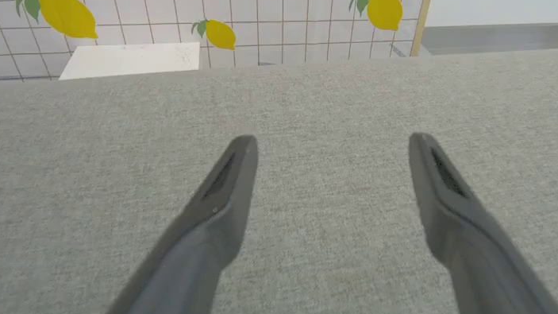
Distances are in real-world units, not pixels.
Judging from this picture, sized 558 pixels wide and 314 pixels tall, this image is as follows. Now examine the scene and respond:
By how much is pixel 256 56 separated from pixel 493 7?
727mm

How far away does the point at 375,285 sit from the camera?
143 mm

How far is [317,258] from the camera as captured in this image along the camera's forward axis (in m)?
0.15

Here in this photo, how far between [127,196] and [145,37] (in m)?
0.64

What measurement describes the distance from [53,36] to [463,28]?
1.01 metres

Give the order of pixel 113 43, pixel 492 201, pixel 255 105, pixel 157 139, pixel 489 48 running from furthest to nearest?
pixel 489 48, pixel 113 43, pixel 255 105, pixel 157 139, pixel 492 201

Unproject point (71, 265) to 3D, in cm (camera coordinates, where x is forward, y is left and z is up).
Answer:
(15.2, 7.5, -3.9)

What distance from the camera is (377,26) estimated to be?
0.79 meters

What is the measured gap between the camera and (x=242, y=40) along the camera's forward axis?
77.3 cm

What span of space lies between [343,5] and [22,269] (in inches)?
28.40

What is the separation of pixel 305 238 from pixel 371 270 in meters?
0.03

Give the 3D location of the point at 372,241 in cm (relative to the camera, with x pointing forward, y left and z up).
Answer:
(15.7, -3.8, -3.4)

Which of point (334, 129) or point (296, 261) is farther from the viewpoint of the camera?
point (334, 129)

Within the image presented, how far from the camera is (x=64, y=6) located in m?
0.68

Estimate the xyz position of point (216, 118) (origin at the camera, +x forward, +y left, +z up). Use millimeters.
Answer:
(225, 35, 23)

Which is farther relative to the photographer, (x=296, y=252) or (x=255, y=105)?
(x=255, y=105)

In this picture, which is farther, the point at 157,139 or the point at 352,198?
the point at 157,139

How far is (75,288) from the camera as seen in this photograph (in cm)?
14.5

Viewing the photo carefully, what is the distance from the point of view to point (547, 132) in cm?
21.2

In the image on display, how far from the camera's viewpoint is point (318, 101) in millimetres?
238

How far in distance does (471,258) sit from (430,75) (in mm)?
223

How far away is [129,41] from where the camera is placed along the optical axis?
745 mm

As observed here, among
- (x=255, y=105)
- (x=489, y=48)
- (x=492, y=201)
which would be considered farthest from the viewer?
(x=489, y=48)
